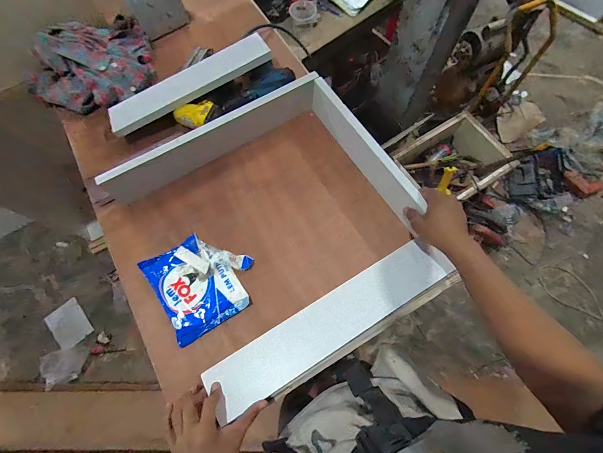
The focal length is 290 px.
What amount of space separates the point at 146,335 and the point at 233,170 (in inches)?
14.53

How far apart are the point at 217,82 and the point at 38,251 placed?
159.9 cm

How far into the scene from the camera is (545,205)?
156.6 centimetres

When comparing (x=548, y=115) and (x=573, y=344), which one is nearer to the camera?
(x=573, y=344)

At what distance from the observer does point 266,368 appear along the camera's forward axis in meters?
0.520

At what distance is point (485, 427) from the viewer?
0.287 meters

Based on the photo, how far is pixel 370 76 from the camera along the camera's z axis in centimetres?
134.8

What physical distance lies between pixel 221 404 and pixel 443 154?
1.644 meters

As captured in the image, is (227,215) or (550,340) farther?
(227,215)

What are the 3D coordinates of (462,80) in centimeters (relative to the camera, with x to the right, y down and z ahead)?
(82.7, -74.5, 150.6)

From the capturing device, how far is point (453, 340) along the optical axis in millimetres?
1393

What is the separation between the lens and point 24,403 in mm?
1376

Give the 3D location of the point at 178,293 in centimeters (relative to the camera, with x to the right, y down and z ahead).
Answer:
(-23.2, 12.6, 55.5)

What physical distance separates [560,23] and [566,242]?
1350mm

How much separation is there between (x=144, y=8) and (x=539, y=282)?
192.6 cm

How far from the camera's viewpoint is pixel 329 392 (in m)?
0.555

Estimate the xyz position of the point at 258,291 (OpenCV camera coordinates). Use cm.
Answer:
(-8.4, 12.7, 57.5)

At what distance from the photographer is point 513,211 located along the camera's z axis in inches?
62.06

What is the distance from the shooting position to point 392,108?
1.369 meters

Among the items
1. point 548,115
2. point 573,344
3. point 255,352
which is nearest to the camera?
point 573,344

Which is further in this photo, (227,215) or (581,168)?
(581,168)

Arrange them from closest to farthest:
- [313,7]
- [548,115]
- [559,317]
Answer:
1. [313,7]
2. [559,317]
3. [548,115]

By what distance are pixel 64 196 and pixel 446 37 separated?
1.934m
